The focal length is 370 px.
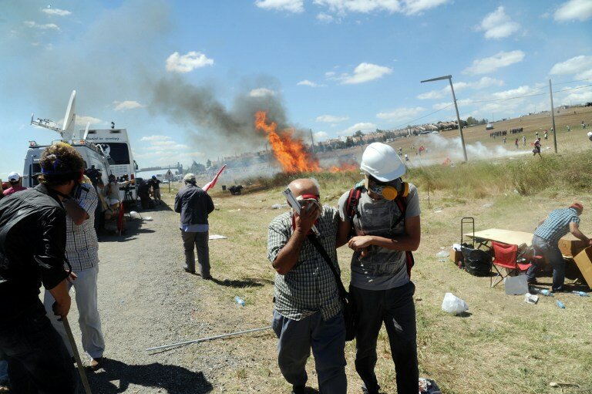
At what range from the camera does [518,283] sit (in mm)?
5984

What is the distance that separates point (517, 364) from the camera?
3787 mm

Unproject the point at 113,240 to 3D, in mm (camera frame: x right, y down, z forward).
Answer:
(-4729, 1120, 9523)

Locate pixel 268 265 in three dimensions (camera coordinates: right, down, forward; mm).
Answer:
(-556, 1393, 7457)

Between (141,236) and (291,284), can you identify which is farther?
(141,236)

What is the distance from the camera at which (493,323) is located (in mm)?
4914

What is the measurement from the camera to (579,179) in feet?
40.2

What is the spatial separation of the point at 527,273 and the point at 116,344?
6.32 meters

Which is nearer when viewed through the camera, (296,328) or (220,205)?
(296,328)

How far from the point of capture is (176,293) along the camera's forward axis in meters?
5.30

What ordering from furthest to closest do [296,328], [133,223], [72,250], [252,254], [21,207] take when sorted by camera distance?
1. [133,223]
2. [252,254]
3. [72,250]
4. [296,328]
5. [21,207]

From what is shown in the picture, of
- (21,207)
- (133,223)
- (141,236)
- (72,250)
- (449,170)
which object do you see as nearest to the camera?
(21,207)

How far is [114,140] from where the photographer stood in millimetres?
15648

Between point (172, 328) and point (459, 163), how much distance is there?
58.8 feet

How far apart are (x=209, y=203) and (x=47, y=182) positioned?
12.0 ft

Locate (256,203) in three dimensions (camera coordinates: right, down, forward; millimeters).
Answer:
(-2397, 419, 22172)

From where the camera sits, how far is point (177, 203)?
6000 mm

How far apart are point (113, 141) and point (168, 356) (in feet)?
47.0

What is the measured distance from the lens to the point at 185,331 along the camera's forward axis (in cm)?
405

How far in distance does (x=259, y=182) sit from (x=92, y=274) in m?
30.5

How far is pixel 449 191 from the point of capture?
15.7m

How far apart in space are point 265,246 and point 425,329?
17.6 feet

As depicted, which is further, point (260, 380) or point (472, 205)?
point (472, 205)
